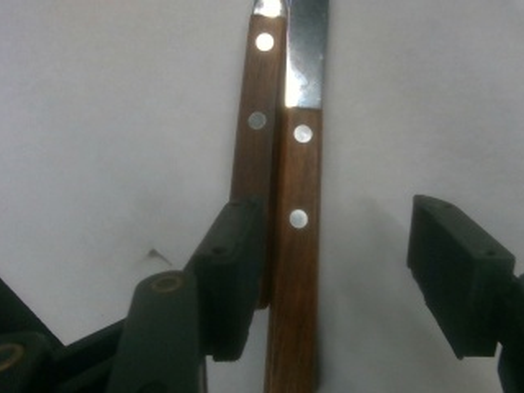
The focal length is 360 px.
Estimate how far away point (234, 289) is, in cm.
6.7
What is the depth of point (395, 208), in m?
0.125
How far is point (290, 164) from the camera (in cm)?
11.7
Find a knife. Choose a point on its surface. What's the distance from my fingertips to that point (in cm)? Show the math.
Where the fingertips would meet: at (332, 217), depth ~ 11.2 cm
Knife: at (290, 352), depth ~ 10.2 cm
Ahead = object depth - fingertip depth = 10.2 - 11.2 = -1.0 cm
Right of the fingertips ~ -1.3 cm
Down from the fingertips ~ 3.8 cm
Straight-line distance = sqrt(ahead**2 + right**2 + down**2) = sqrt((-1.0)**2 + (-1.3)**2 + 3.8**2) = 4.1 cm
